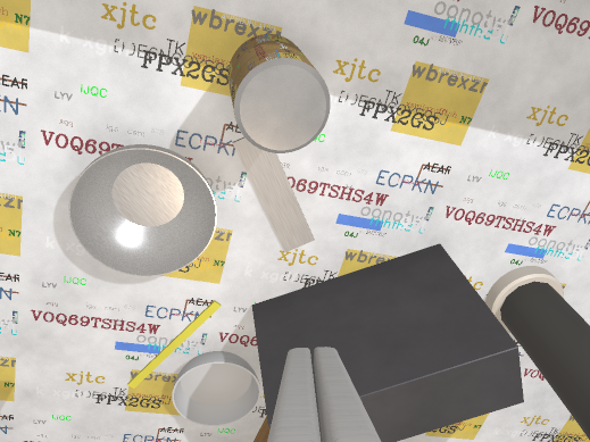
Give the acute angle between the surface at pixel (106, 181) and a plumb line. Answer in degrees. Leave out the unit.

56

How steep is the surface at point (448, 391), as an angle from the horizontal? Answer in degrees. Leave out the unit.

0

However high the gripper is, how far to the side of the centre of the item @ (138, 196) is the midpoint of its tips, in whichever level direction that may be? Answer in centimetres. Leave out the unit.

16

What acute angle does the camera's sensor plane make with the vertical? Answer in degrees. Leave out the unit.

60

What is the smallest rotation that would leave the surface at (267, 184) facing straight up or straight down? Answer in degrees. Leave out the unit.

0

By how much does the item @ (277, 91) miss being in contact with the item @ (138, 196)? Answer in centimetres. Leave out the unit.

6

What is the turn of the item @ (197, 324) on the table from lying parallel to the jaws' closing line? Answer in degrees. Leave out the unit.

44

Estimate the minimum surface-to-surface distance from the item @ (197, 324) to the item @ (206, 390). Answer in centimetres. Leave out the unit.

2

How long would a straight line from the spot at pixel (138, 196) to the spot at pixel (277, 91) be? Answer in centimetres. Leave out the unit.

21

